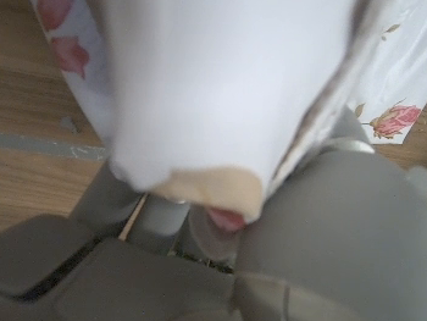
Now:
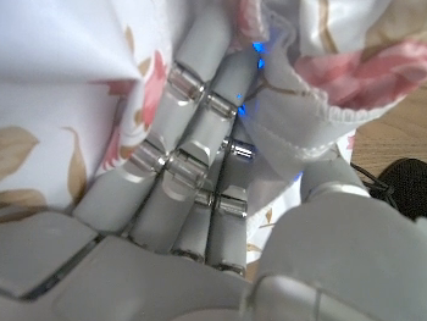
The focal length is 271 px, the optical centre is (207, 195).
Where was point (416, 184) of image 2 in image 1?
out of view
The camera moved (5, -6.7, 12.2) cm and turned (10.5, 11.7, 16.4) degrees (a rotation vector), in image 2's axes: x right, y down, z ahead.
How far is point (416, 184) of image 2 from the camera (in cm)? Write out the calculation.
Match in image 1: out of view, so can't triangulate
Estimated depth ≈ 25.4 cm
